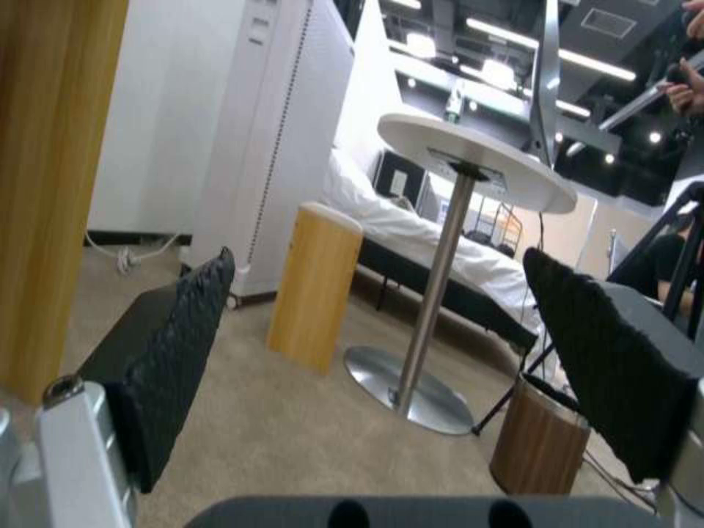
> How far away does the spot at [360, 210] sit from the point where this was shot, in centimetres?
235 centimetres.
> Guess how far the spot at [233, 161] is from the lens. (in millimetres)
1342 millimetres.
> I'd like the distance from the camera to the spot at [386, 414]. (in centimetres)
I'd estimate 113 centimetres.
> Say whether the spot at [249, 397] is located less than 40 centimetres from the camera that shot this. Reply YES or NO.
NO.
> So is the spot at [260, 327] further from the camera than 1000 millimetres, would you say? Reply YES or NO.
YES.
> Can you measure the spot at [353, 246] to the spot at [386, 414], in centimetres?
About 42 centimetres, straight-line.
